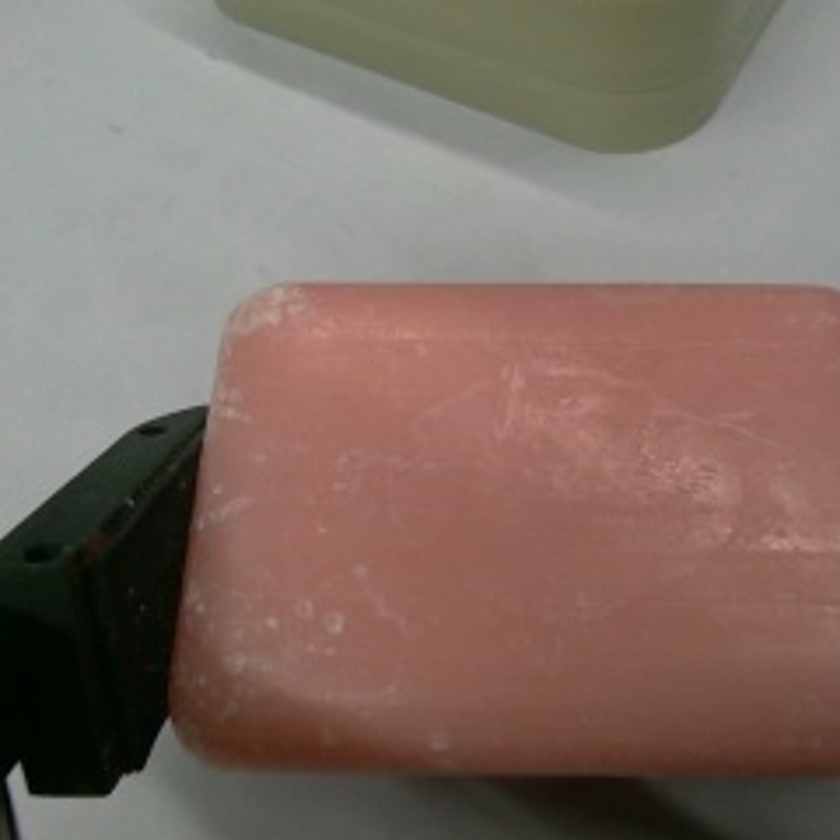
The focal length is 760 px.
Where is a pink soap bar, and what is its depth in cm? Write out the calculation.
Pixel: (565, 558)
Opposite edges: (570, 288), (570, 771)
Apparent size = 771 - 288 = 483 px
Physical size ≈ 4.8 cm
Distance from the camera = focal length × physical size / apparent size = 760 × 4.8 / 483 = 7.6 cm
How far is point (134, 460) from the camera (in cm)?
8.0
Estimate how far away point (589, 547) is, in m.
0.071
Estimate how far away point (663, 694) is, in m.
0.066
